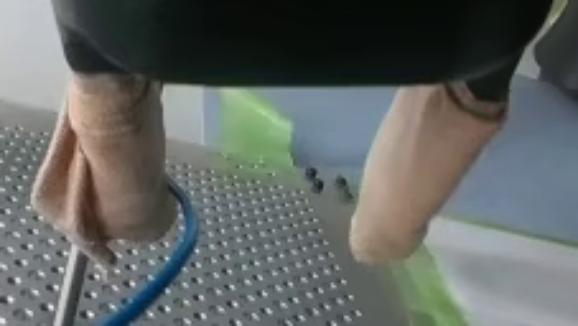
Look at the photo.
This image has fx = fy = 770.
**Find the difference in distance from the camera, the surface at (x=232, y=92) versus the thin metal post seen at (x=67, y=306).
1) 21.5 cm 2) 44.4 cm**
2

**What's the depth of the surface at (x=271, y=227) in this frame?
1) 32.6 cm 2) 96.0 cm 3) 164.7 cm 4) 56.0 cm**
4

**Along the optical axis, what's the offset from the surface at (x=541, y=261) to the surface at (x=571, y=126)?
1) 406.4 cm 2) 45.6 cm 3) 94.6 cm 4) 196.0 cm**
2

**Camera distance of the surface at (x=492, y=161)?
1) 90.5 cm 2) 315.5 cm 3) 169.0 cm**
1

